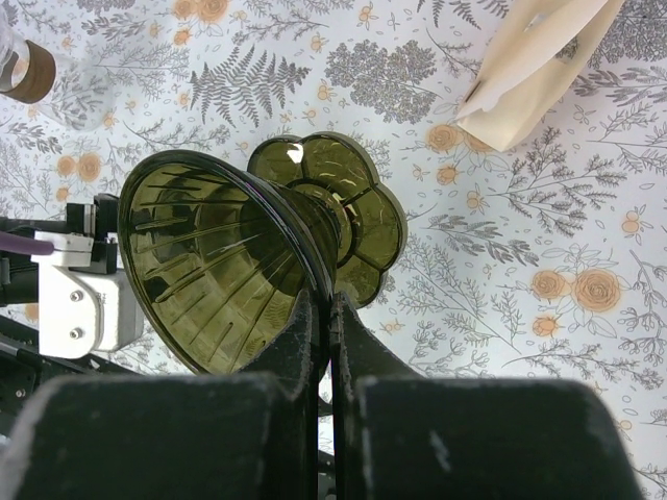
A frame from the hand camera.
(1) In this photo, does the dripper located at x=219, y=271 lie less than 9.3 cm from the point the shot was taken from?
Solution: No
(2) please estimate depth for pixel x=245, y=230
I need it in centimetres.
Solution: Maybe 20.8 cm.
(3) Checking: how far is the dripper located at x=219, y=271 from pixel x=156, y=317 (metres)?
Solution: It comes to 0.037 m.
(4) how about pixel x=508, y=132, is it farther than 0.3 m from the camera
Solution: Yes
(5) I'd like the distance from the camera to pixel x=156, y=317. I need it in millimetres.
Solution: Approximately 182 mm.
